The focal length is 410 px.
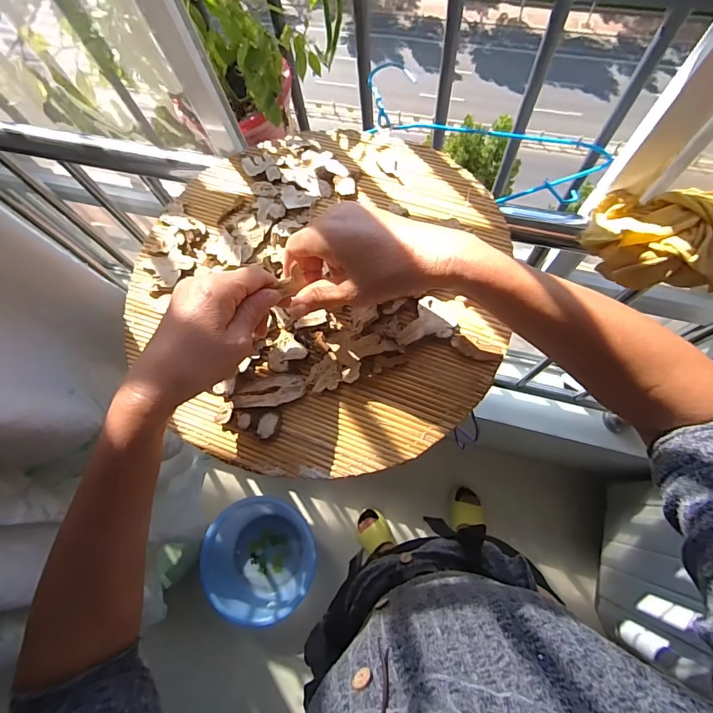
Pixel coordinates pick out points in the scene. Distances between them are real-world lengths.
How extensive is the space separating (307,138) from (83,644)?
492 millimetres

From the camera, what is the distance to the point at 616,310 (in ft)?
0.89

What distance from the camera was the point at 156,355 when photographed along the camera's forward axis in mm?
259

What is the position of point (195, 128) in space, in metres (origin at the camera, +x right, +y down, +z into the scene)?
(-0.206, -0.291, 0.526)

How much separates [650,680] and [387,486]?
4.395 ft

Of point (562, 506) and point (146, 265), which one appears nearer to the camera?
point (146, 265)

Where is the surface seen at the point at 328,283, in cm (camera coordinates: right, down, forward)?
(-2.0, -5.4, 30.0)

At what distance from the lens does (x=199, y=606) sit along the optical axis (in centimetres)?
144.5

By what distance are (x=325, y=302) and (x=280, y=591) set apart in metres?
1.41

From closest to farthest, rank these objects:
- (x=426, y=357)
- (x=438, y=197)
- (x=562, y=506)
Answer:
(x=426, y=357) → (x=438, y=197) → (x=562, y=506)

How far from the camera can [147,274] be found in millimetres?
422

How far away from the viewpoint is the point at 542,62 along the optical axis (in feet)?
1.69

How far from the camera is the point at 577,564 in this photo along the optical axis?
168.1 cm

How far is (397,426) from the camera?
13.43 inches

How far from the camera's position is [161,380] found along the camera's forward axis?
257 mm

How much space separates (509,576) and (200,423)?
37.9 cm

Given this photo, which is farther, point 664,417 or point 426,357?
point 426,357

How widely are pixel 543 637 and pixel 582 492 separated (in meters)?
1.67

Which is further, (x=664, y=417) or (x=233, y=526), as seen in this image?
(x=233, y=526)

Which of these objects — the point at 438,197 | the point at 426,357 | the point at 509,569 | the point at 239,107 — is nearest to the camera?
the point at 426,357

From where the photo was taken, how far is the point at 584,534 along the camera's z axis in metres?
1.66

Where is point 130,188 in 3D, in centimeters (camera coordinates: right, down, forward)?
(-39.2, -29.1, 71.3)

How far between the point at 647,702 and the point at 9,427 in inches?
17.20
